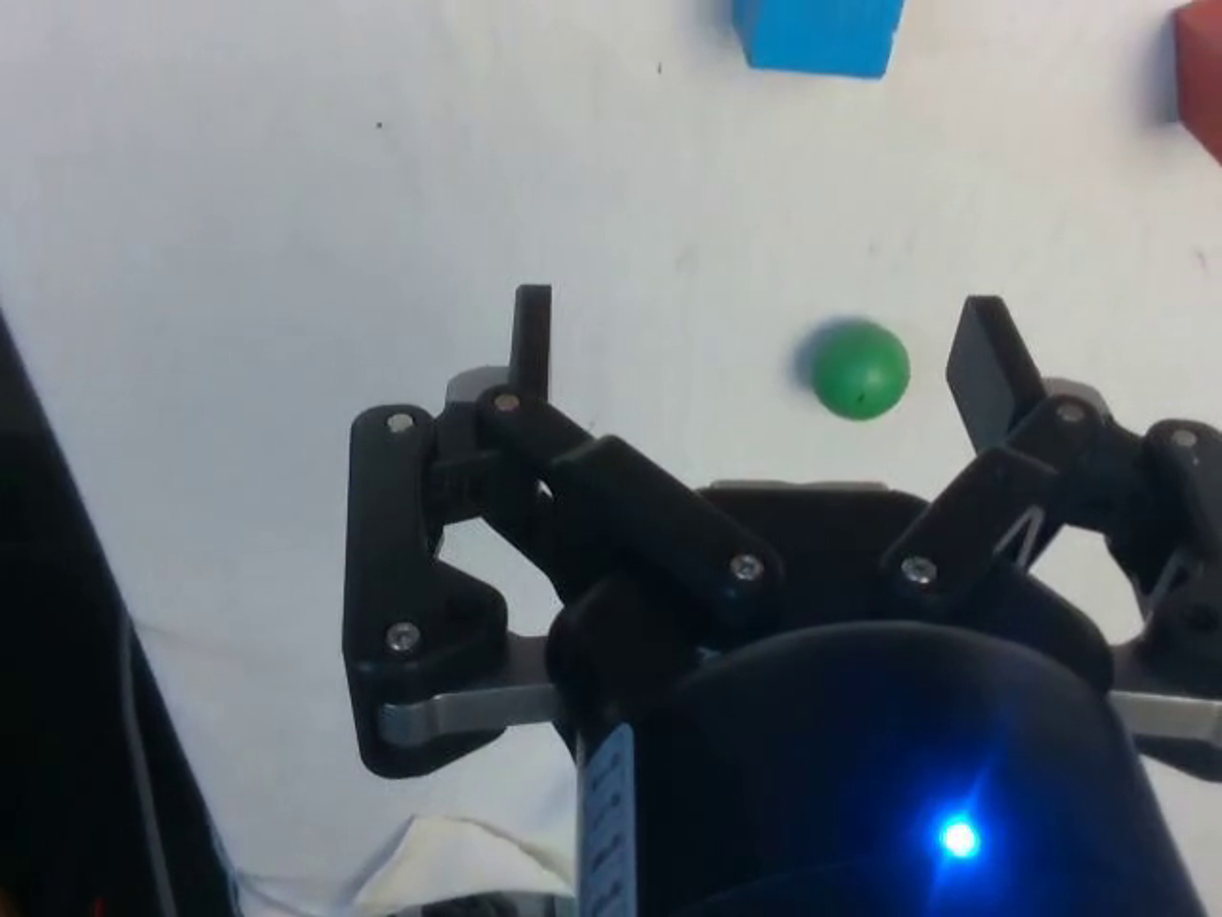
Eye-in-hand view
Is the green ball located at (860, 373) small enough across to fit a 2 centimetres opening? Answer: nope
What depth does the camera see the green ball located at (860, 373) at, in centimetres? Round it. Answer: 51 centimetres
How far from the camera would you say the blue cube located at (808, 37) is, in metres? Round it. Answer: 0.39 metres
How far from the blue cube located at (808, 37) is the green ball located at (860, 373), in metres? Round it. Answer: 0.16 metres
